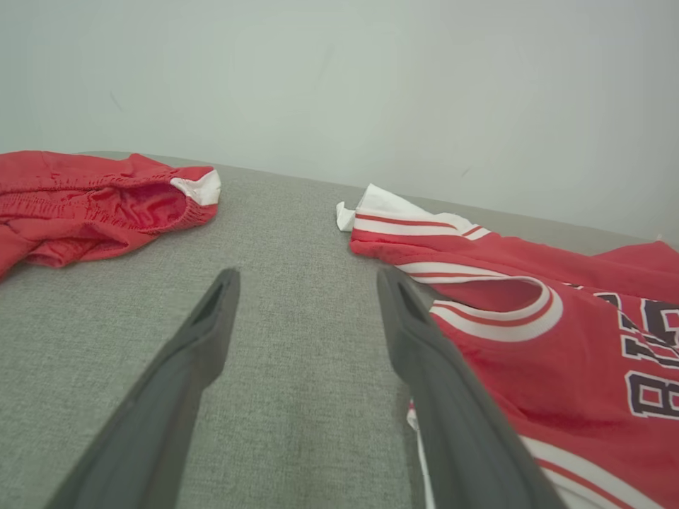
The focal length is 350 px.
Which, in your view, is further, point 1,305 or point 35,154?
point 35,154

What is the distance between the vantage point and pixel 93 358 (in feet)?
0.555

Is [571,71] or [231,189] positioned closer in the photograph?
[231,189]

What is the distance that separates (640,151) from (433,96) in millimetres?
385

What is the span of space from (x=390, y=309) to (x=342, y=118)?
20.52 inches

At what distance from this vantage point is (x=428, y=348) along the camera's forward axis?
8.0 centimetres

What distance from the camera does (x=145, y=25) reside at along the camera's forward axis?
47.2cm

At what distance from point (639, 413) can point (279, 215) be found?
11.66 inches

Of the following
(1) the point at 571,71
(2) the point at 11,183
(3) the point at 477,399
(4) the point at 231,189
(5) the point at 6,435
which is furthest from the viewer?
(1) the point at 571,71

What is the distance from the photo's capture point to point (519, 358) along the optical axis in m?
0.194

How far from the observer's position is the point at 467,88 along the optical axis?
0.553 m

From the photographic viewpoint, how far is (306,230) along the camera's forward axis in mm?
310

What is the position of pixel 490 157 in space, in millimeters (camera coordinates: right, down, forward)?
(257, -166, 612)

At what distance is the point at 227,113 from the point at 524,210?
56.0 centimetres

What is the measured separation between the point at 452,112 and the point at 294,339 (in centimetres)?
50.5

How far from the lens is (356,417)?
0.579 feet

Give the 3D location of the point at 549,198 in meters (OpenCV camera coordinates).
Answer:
(0.383, -0.103, 0.659)

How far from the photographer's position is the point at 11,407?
141mm

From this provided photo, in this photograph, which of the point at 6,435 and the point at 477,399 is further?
the point at 6,435

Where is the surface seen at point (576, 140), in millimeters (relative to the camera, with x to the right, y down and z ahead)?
(398, -192, 608)

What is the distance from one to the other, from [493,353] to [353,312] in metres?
0.087

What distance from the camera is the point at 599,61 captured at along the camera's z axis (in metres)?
0.547

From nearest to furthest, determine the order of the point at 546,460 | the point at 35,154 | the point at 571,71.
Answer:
the point at 546,460 < the point at 35,154 < the point at 571,71
